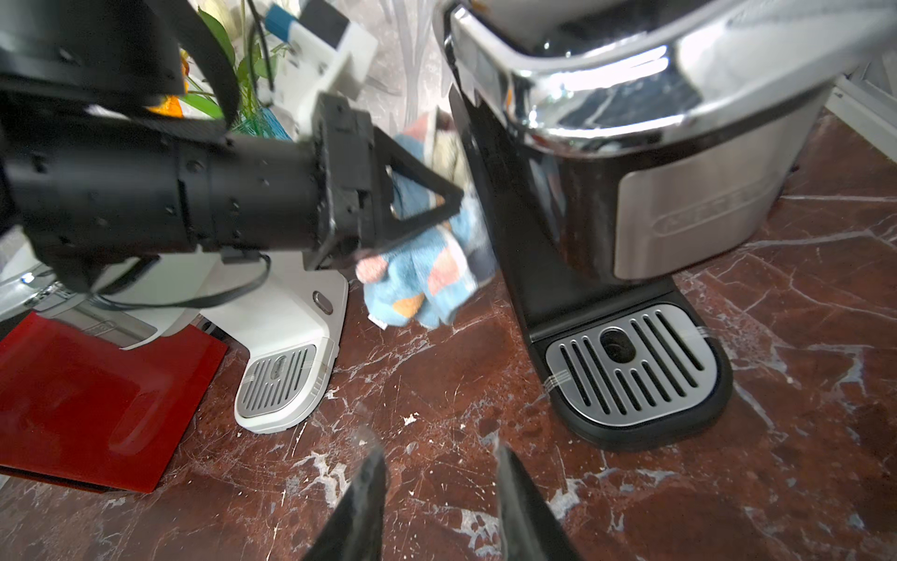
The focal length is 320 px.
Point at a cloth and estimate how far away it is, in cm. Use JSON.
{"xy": [425, 277], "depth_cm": 19.3}
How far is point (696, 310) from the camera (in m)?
0.251
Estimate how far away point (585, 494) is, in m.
0.210
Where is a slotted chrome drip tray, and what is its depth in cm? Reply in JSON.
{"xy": [633, 370], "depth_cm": 22.4}
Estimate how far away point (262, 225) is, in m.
0.155
